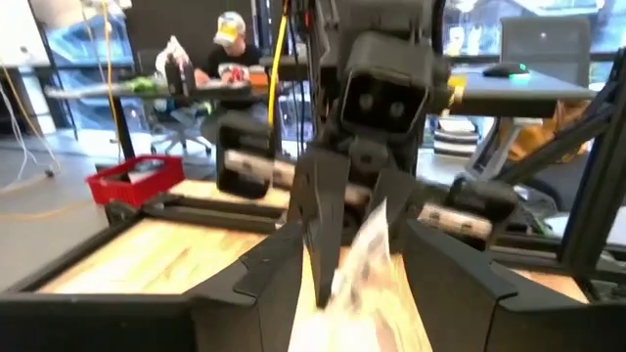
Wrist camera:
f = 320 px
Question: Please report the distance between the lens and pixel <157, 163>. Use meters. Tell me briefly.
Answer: About 2.46 m from the camera.

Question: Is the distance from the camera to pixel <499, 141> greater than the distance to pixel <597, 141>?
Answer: yep

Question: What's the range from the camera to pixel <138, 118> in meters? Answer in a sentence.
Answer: The camera is 3.25 m from pixel <138, 118>.

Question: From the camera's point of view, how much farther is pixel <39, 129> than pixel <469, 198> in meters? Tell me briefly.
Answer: Around 3.29 m deeper.

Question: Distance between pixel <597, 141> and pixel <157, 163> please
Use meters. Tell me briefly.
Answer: About 2.61 m.

